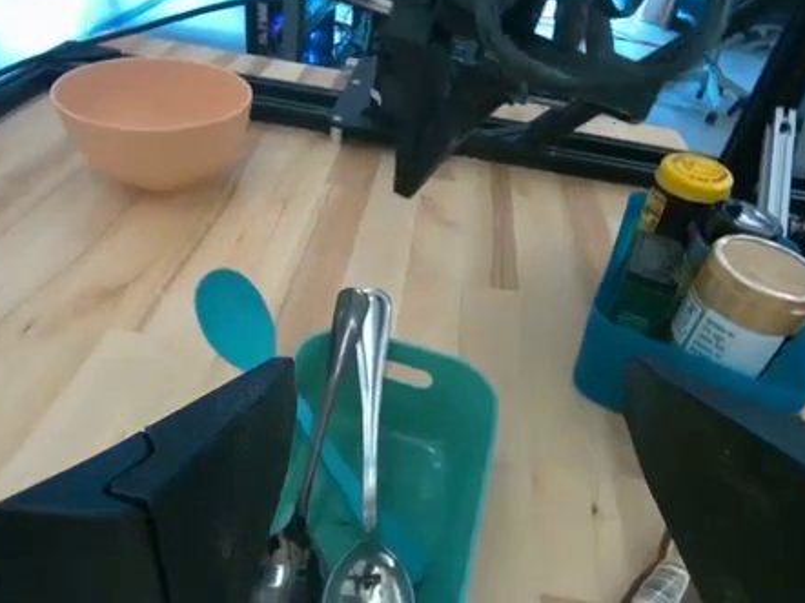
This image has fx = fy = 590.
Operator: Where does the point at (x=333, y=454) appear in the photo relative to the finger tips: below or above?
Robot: below
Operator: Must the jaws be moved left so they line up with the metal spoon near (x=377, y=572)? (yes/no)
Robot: yes
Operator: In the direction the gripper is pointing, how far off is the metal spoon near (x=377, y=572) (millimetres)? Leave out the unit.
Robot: 88
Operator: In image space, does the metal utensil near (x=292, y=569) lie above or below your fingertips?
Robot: below
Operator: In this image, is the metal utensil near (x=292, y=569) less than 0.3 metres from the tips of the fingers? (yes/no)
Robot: yes
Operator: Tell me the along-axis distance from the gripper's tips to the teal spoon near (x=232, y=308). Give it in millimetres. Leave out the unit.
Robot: 180
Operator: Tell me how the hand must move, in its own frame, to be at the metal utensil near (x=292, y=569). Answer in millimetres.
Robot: left by 62; down by 142; forward by 93
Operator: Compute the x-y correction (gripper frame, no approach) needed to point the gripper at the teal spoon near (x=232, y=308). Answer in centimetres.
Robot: left by 10.4; down by 6.0
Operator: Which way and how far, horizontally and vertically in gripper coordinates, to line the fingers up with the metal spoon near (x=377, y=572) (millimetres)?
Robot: left by 26; down by 138
